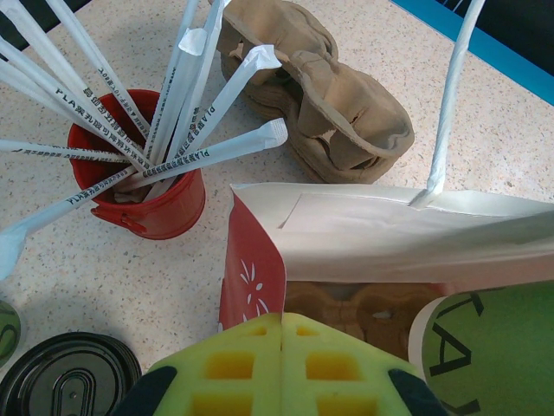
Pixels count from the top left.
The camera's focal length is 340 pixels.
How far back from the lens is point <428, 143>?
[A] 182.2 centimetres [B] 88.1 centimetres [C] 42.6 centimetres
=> C
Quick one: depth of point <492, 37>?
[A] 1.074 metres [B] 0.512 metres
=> B
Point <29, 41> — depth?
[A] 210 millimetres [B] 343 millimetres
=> A
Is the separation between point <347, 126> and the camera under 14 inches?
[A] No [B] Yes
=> B
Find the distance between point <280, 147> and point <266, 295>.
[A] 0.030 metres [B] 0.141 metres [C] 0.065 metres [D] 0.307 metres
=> D
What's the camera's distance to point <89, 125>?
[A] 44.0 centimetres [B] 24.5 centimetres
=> B
